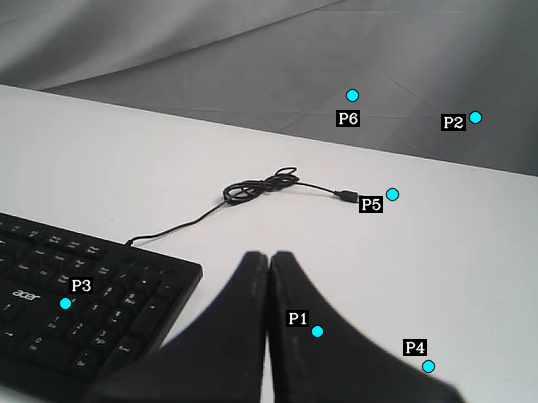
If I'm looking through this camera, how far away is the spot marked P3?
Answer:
Along the camera's viewing axis, the spot marked P3 is 0.332 metres out.
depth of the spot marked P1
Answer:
From the lens, the spot marked P1 is about 0.076 metres away.
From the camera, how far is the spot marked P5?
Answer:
The spot marked P5 appears at a camera distance of 0.529 metres.
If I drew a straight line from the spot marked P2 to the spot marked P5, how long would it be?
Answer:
Measured point to point, the spot marked P2 and the spot marked P5 are 0.519 metres apart.
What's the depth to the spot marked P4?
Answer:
Along the camera's viewing axis, the spot marked P4 is 0.331 metres out.
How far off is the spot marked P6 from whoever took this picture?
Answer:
The depth of the spot marked P6 is 0.975 metres.
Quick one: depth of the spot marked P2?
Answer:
The distance between the lens and the spot marked P2 is 0.927 metres.
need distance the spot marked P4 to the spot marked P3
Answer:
As the crow flies, the spot marked P4 to the spot marked P3 is 0.274 metres.
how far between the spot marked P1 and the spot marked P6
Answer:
A string stretched from the spot marked P1 to the spot marked P6 would measure 0.953 metres.
